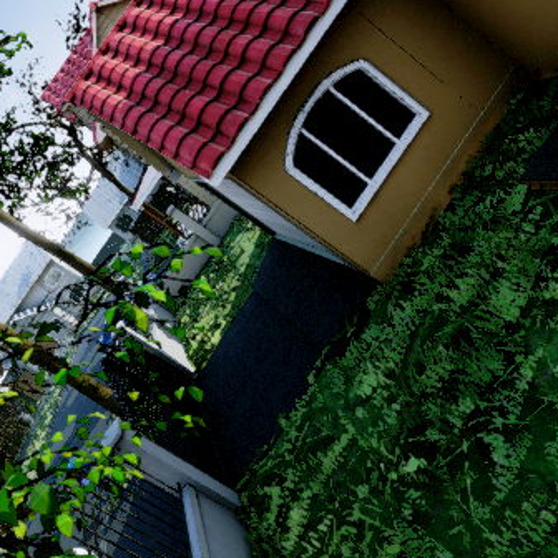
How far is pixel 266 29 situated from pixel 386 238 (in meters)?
3.58

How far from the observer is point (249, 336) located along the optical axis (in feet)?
40.3

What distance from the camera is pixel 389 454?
669 centimetres

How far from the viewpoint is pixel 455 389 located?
6.42m

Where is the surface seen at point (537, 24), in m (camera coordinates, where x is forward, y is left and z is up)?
(7.31, -3.40, 3.44)

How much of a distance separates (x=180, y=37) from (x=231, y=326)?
24.8 ft

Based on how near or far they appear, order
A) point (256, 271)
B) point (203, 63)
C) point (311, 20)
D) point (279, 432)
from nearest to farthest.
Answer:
1. point (311, 20)
2. point (203, 63)
3. point (279, 432)
4. point (256, 271)

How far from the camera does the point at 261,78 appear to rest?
702cm

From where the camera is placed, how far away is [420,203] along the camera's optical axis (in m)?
8.43

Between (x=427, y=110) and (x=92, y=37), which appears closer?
(x=427, y=110)

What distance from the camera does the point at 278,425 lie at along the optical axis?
9.06 m

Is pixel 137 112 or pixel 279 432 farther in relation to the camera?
pixel 279 432

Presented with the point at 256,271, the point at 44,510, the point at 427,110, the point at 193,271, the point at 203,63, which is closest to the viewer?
the point at 44,510

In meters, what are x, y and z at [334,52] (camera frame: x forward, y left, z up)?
(7.62, -0.78, 3.32)

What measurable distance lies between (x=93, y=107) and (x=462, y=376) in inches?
279

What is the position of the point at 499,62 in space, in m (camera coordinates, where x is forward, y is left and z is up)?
(8.36, -3.32, 3.36)

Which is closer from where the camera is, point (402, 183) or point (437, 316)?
point (437, 316)

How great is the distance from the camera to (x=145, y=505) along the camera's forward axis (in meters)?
12.0

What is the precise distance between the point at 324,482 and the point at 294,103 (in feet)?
17.0

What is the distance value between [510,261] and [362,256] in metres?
2.31

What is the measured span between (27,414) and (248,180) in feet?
129

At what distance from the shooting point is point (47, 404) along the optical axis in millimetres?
37342

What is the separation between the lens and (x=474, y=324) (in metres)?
6.32
